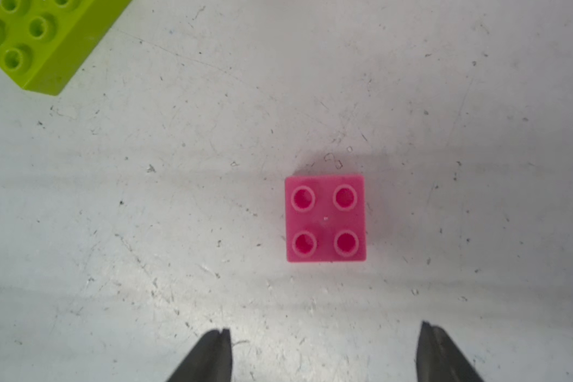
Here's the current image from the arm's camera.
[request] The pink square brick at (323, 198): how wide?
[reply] Roughly 3.1 centimeters.
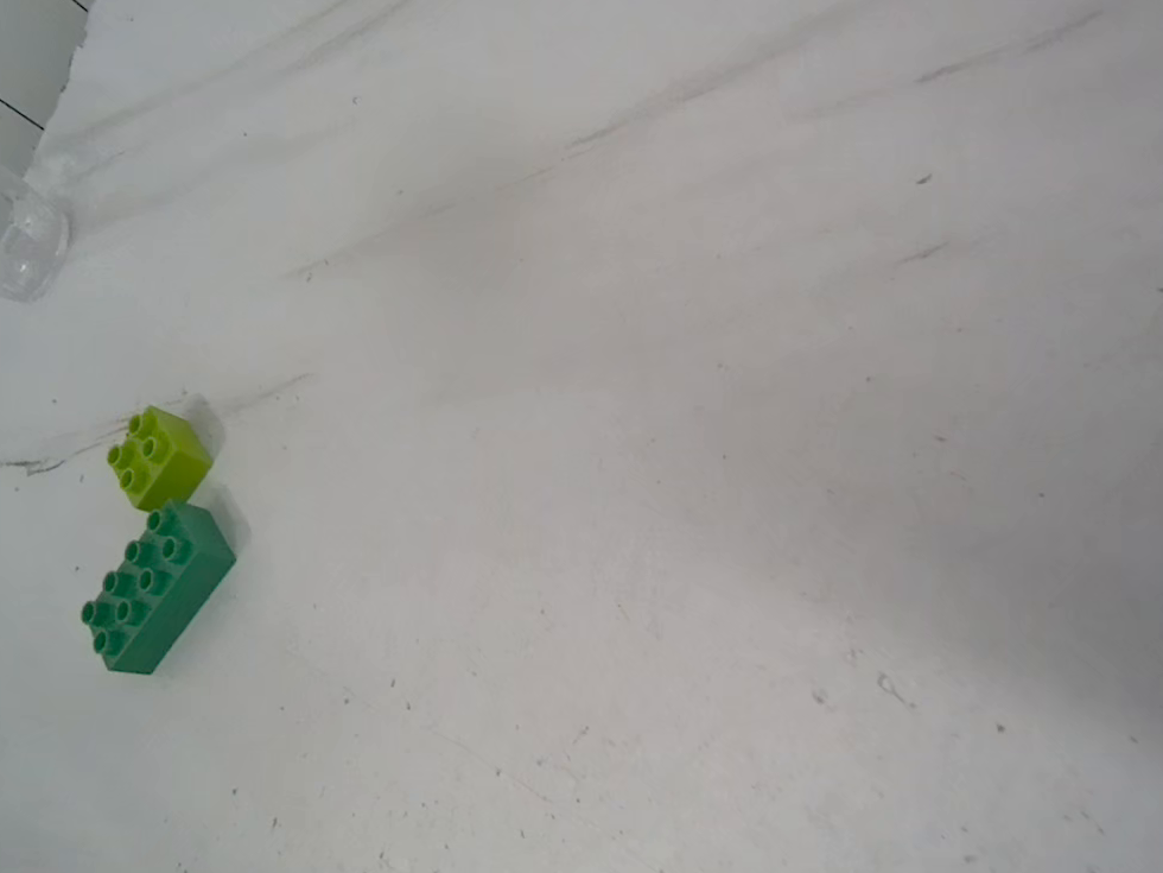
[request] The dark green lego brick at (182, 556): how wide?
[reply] Roughly 3.6 centimeters.
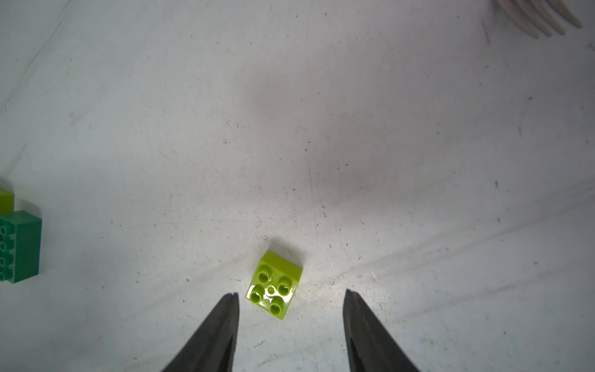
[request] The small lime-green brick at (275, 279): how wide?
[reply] Roughly 3.0 centimeters.
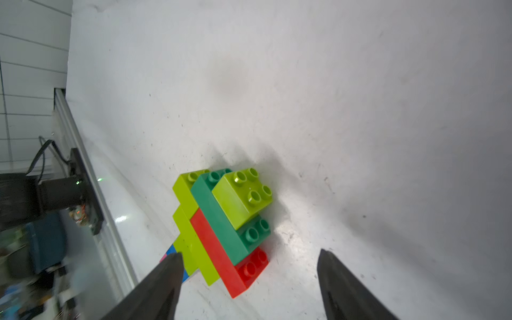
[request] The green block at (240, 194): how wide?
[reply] Roughly 3.4 centimeters.
